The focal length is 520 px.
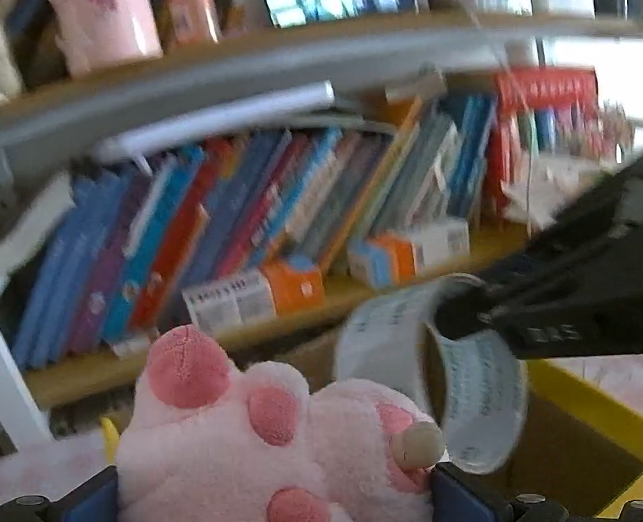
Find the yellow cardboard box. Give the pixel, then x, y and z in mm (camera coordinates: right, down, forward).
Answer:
[629, 429], at (153, 75, 213)

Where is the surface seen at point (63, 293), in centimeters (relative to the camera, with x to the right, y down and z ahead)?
(-27.8, 2.8, 51.5)

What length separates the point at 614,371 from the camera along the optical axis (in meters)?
0.421

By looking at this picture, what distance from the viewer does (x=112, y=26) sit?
0.387 meters

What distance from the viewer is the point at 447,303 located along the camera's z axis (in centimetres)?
21.1

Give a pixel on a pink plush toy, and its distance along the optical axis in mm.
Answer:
[260,464], 113 mm

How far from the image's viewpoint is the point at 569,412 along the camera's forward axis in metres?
0.253

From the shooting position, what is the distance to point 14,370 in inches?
17.32

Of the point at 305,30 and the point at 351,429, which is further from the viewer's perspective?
the point at 305,30

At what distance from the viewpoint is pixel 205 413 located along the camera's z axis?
11.8 cm

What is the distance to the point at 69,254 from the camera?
50.9cm

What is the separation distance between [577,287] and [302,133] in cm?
46.2

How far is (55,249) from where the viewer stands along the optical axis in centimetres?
50.4

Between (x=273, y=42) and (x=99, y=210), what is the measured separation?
246mm

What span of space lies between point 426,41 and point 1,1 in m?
0.486

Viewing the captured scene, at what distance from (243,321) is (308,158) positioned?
19.3 cm

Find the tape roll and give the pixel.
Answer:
[476, 394]

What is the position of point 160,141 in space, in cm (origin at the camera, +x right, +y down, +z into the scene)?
(-12.8, -10.0, 40.3)

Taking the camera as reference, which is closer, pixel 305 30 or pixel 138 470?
pixel 138 470

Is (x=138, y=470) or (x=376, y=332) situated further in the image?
(x=376, y=332)
